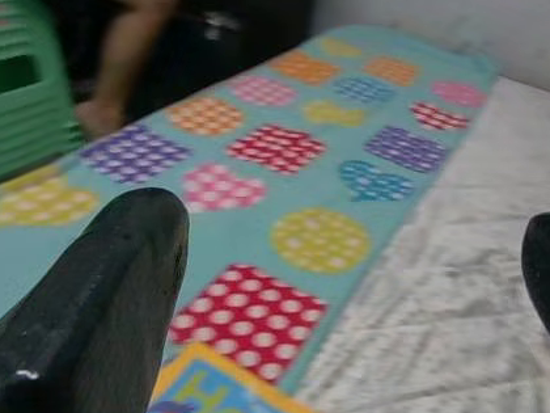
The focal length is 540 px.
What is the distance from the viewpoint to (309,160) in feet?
2.878

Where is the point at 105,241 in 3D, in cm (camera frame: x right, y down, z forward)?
(-2.4, 0.5, 7.8)

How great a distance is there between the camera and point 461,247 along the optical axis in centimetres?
74.6

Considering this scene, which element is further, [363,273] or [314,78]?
[314,78]

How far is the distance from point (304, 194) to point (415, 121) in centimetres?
38.4

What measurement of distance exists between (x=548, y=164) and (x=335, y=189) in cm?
46.6

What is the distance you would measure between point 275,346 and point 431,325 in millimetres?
189

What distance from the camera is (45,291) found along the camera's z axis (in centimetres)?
6.9

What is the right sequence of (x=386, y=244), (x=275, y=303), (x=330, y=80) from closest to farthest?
(x=275, y=303) < (x=386, y=244) < (x=330, y=80)

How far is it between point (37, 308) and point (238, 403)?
0.464 m

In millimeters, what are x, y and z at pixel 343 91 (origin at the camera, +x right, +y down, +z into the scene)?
(144, -242, 1109)

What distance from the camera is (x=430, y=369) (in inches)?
22.23

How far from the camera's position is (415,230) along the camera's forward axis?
76.5 cm

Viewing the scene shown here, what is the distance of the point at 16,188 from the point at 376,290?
1.585 ft

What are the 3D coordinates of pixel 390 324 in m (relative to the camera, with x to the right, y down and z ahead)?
(0.134, 0.137, 0.612)

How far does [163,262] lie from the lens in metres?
0.088

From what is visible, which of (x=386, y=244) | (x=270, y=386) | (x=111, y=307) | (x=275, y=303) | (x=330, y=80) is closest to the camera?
(x=111, y=307)

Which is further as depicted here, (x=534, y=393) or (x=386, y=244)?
(x=386, y=244)

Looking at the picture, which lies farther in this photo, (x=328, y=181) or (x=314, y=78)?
(x=314, y=78)

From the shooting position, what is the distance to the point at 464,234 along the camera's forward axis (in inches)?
30.32

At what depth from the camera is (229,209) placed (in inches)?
29.49

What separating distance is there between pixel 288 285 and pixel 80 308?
1.915 feet

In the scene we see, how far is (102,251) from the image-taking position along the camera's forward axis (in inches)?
2.99
